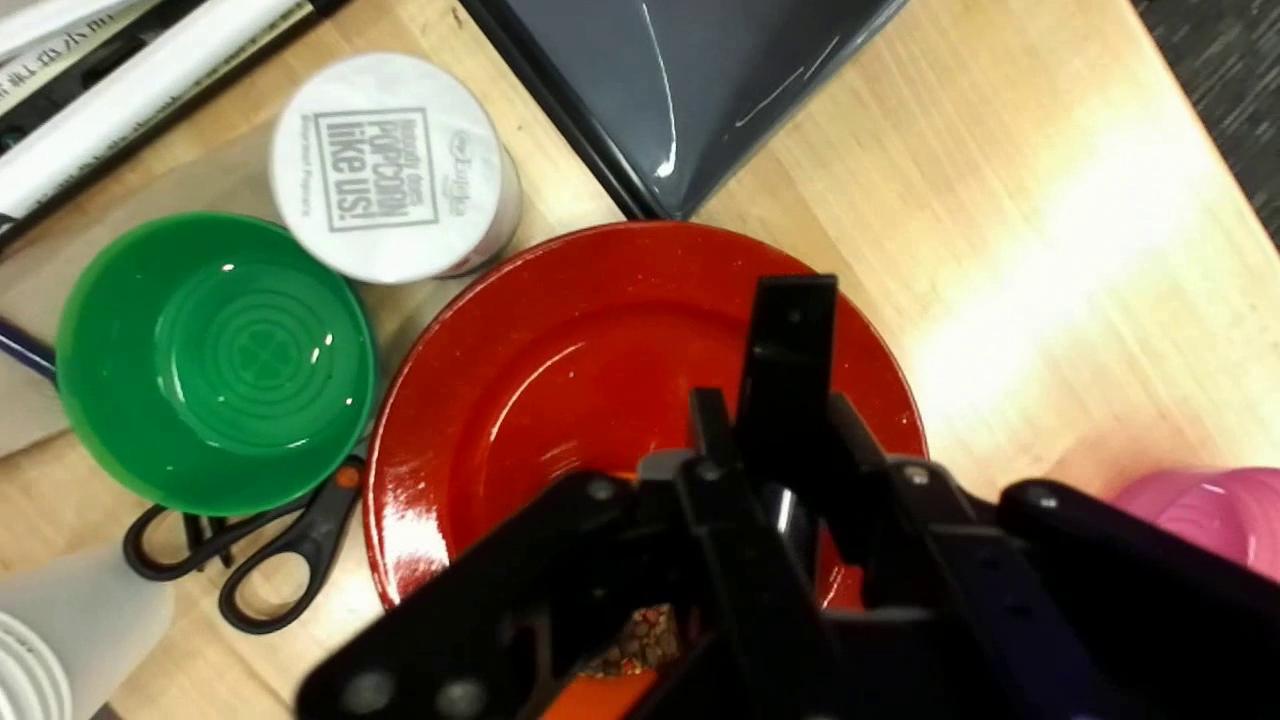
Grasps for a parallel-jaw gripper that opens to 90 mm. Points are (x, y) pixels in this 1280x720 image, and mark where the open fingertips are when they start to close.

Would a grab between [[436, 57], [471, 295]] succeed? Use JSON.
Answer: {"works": true}

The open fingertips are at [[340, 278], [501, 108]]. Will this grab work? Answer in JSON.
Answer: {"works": true}

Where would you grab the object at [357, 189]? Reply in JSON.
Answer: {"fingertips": [[352, 285], [469, 80]]}

